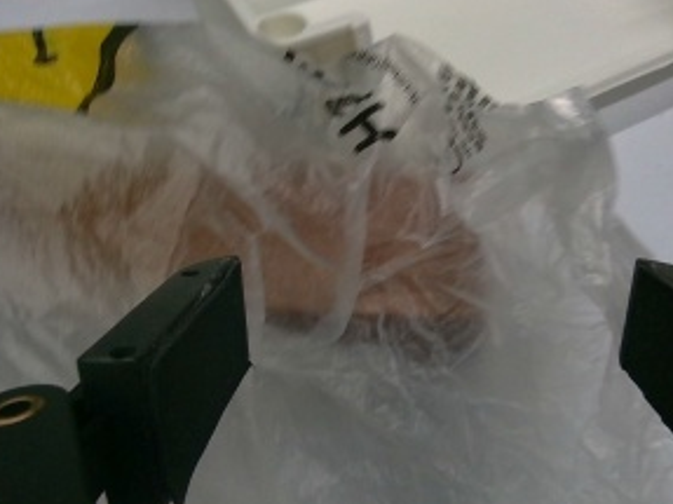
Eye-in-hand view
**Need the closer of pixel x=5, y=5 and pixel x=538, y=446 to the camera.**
pixel x=538, y=446

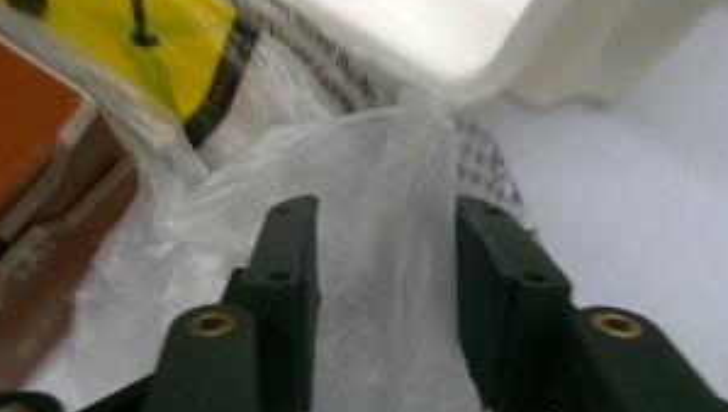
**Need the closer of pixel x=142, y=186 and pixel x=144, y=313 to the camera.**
pixel x=144, y=313

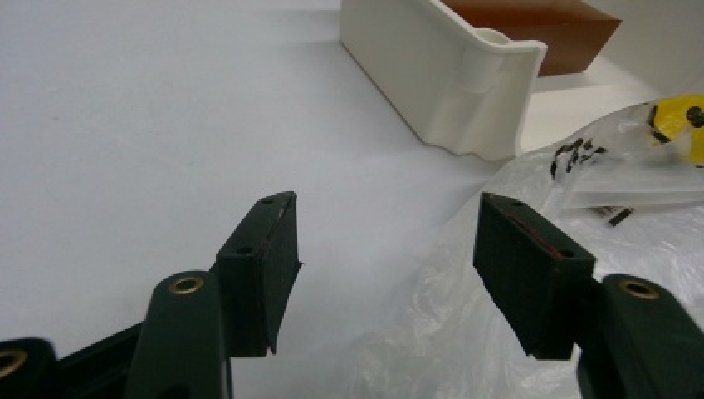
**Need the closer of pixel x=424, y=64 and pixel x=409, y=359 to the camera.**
pixel x=409, y=359

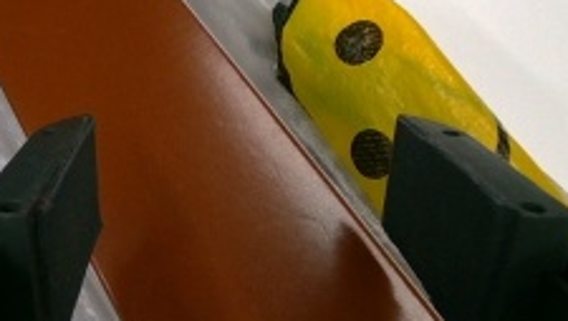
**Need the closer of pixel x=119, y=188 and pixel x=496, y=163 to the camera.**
pixel x=496, y=163

